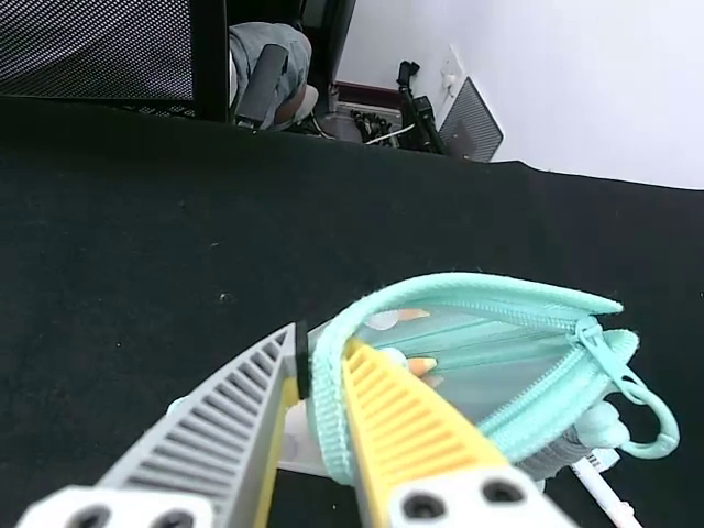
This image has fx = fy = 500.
From the viewpoint of this photo, point (463, 510) is 3 in away.
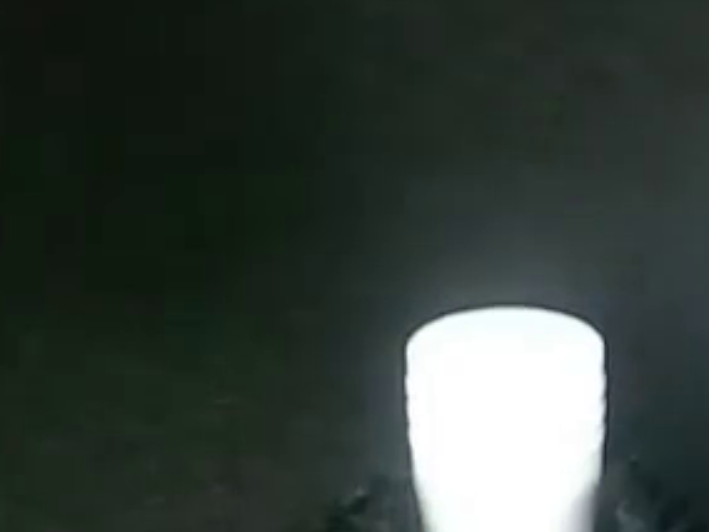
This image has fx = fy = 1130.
From the viewpoint of this photo, point (238, 241) is 5 in away.
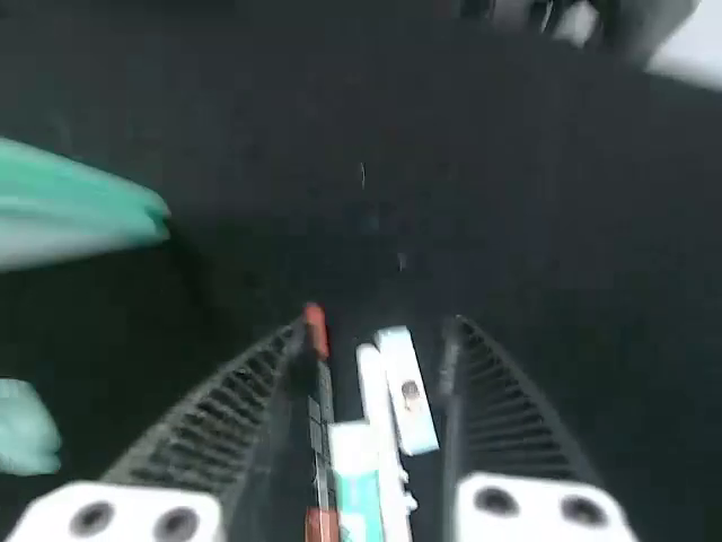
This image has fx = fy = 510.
From the viewpoint of this photo, point (148, 464) is 3 in away.
